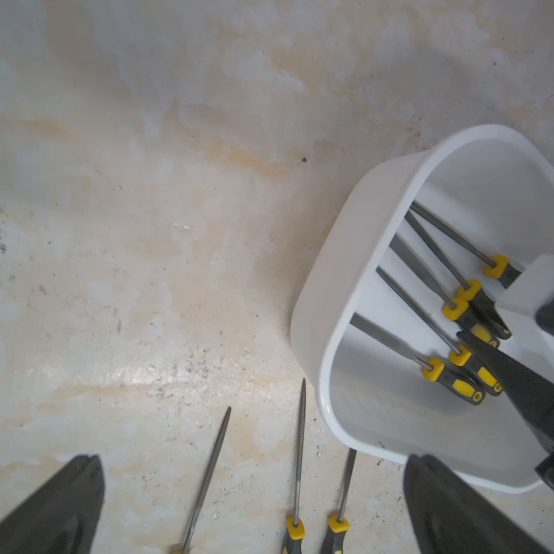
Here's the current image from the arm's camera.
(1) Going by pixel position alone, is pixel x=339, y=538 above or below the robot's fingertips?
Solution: below
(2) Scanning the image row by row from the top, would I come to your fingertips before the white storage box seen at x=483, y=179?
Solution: no
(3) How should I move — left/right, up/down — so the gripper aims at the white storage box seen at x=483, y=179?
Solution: 13.9 cm right; 5.0 cm up
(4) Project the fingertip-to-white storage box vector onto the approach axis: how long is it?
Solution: 12.9 cm
